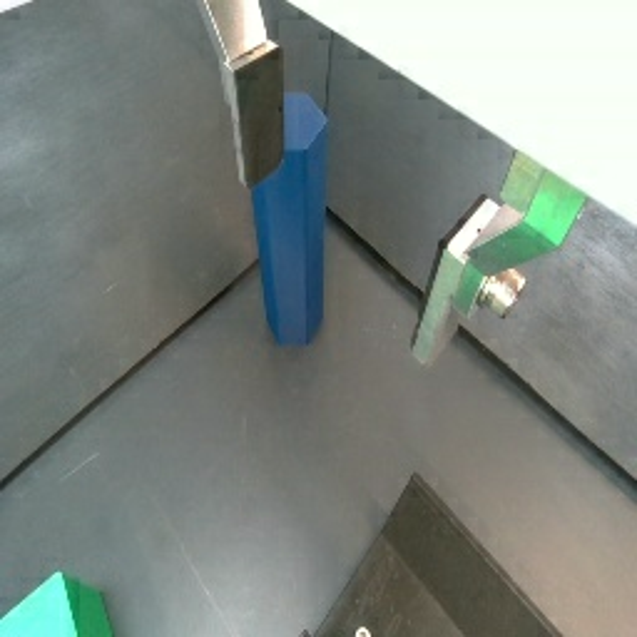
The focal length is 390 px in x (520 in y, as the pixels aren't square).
> Find the distance between the point at (255, 90) and the camera.
Looks like 4.8 inches.
> Distance of the point at (585, 255) from camera < 5.2 inches? Return a boolean.
False
> In this picture, how far from the camera is the point at (367, 170)?
That's 15.0 inches.
> is the point at (593, 304) closer than 8 inches to the camera
Return a boolean.
False
> How far off is the point at (255, 90) from the point at (585, 255)?
roughly 11.1 inches
